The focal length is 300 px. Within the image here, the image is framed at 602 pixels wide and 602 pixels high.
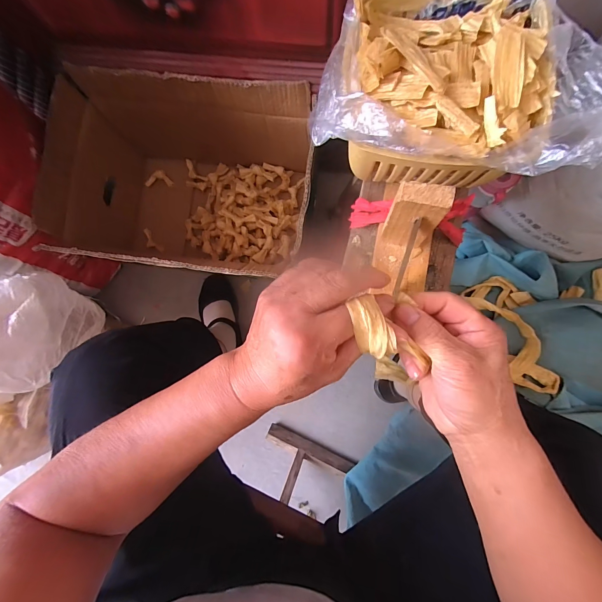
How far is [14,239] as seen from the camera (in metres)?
0.494

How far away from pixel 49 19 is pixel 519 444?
29.30 inches

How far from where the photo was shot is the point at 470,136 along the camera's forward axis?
26.5 centimetres

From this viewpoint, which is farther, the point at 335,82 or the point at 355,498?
the point at 355,498

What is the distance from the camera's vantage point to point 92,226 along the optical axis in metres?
0.627

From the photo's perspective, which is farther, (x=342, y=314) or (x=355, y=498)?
(x=355, y=498)

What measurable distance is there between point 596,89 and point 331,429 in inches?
26.37

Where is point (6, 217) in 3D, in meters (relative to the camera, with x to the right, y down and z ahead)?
(-0.446, -0.127, 0.458)

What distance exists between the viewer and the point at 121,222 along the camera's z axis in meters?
0.709

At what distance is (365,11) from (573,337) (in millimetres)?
650

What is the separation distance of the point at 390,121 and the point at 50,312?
20.01 inches

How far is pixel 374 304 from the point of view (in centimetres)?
20.1

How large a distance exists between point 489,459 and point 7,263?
2.430ft

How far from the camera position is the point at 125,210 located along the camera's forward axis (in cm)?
70.9

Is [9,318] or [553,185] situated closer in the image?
[9,318]

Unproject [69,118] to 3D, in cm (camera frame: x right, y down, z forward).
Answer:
(-41.0, -32.4, 53.7)

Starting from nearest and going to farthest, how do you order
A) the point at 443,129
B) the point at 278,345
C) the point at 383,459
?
the point at 278,345 → the point at 443,129 → the point at 383,459

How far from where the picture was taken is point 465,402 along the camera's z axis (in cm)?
20.5

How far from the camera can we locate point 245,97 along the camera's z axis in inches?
19.87

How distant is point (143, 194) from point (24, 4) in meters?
0.359

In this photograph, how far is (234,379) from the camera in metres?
0.220

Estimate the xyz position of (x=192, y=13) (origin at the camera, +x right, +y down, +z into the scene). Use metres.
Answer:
(-0.143, -0.379, 0.399)

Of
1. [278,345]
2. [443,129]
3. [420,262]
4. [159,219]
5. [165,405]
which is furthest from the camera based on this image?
[159,219]
